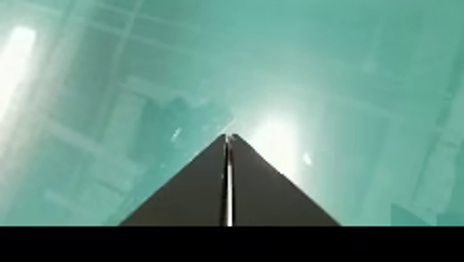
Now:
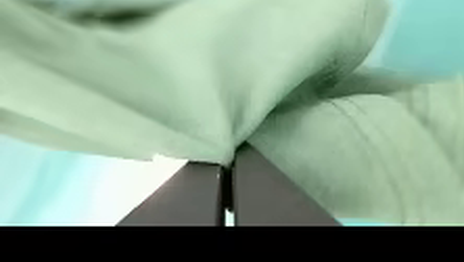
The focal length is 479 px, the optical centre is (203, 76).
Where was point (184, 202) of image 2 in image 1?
on the gripper
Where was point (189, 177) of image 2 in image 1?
on the gripper
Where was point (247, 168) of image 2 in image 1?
on the gripper
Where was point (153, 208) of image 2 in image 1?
on the gripper
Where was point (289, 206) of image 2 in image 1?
on the gripper
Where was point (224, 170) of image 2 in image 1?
on the gripper
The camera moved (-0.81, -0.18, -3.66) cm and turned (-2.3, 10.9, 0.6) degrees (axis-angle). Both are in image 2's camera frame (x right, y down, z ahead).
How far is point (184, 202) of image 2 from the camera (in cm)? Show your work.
In image 1: it moves with the camera, so can't triangulate
Depth ≈ 11.5 cm
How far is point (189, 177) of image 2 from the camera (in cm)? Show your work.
In image 1: it moves with the camera, so can't triangulate
Depth ≈ 13.0 cm
